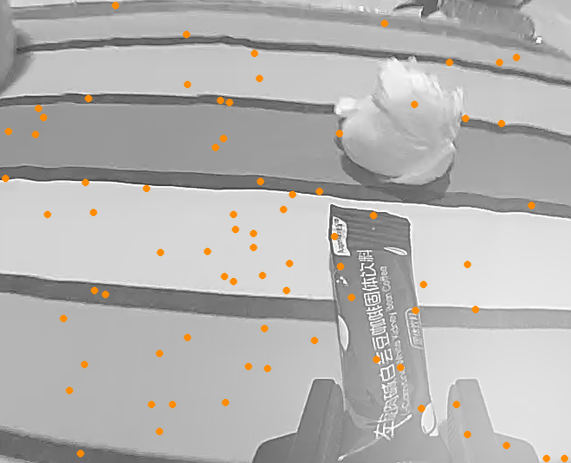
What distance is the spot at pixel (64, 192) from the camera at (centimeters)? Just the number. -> 18.7
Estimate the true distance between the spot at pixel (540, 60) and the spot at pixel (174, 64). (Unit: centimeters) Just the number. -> 19.9
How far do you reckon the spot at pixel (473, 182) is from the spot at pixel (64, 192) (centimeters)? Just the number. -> 15.3
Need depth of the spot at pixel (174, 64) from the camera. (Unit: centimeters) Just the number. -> 24.6
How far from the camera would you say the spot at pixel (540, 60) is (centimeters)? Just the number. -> 26.9
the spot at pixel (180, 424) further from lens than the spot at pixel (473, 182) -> no
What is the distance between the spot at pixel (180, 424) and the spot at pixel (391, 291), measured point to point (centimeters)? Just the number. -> 6.7
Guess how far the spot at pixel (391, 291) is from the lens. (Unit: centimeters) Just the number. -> 14.2
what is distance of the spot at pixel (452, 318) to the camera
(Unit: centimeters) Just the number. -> 15.2
